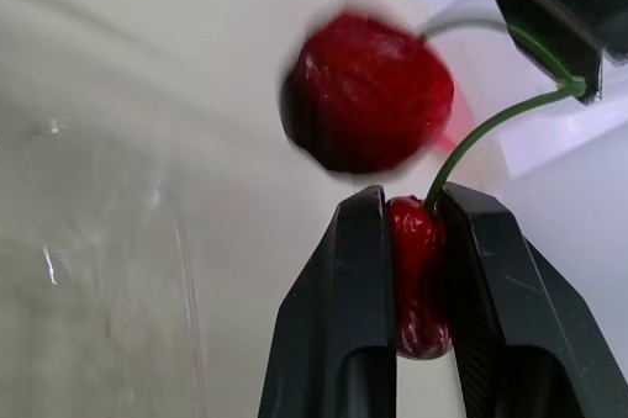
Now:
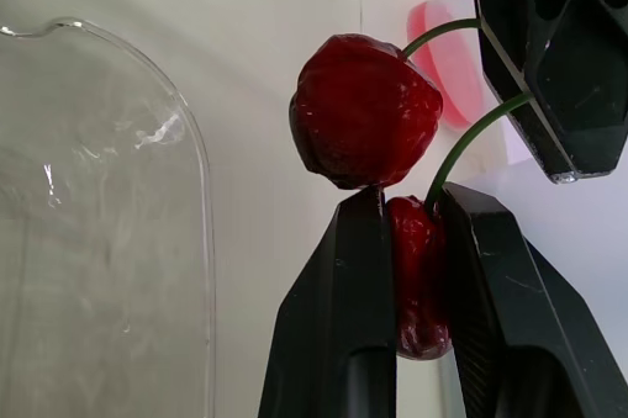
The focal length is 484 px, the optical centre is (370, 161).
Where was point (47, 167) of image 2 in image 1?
[45, 250]
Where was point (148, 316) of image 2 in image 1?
[151, 377]
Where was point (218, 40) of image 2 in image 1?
[199, 112]
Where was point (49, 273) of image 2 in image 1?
[55, 349]
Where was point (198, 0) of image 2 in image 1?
[176, 79]
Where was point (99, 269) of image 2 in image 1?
[101, 339]
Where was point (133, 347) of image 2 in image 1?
[139, 408]
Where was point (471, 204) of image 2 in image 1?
on the gripper
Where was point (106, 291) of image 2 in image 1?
[109, 359]
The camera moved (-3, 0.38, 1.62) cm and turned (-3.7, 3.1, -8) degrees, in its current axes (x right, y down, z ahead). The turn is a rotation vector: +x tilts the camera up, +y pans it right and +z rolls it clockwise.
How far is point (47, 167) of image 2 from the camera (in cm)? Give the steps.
Same point in image 1: (45, 250)
Lens distortion: small
With the camera's turn undone = (45, 250) rotated by (3.7, -3.1, 8) degrees = (1, 172)
Disparity in x = 1 − 47 = -46 px
Pixels from centre = 1 − 370 = -369 px
Depth = (focal length × move right − pixels from centre × move ahead) ÷ disparity = (484 × (-3) − (-369) × 1.62) ÷ (-46) = (-1452 − (-597.78)) ÷ (-46) = -854.22 ÷ (-46) = 18.6 cm
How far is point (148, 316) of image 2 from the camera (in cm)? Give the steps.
Same point in image 1: (151, 377)
Lens distortion: small
With the camera's turn undone = (151, 377) rotated by (3.7, -3.1, 8) degrees = (98, 312)
Disparity in x = 98 − 148 = -50 px
Pixels from centre = 98 − 370 = -272 px
Depth = (focal length × move right − pixels from centre × move ahead) ÷ disparity = (484 × (-3) − (-272) × 1.62) ÷ (-50) = (-1452 − (-440.64)) ÷ (-50) = -1011.36 ÷ (-50) = 20.2 cm
